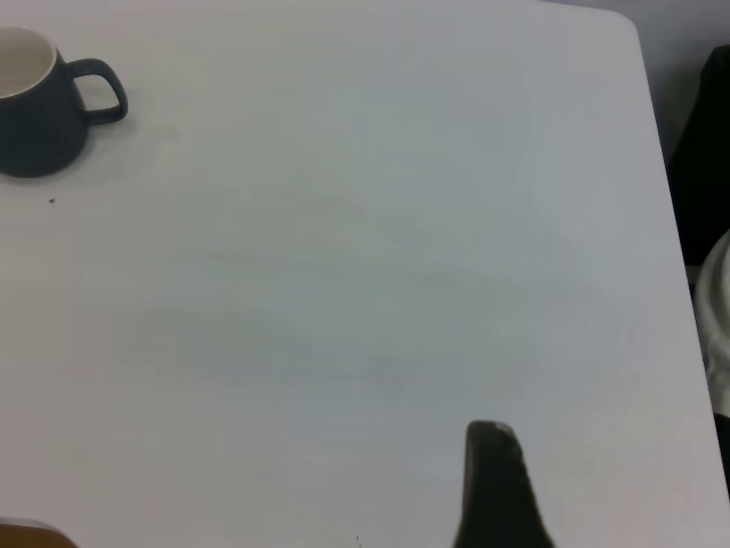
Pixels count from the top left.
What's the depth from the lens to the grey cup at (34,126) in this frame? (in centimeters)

Approximately 50.4 cm.

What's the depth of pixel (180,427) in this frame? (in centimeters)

Approximately 46.8 cm.

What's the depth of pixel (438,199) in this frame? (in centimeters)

Approximately 58.1 cm.

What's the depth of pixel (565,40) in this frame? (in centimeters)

Approximately 69.2 cm.

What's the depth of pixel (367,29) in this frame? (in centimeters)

Approximately 68.0 cm.

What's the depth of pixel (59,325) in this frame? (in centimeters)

Approximately 49.9 cm.

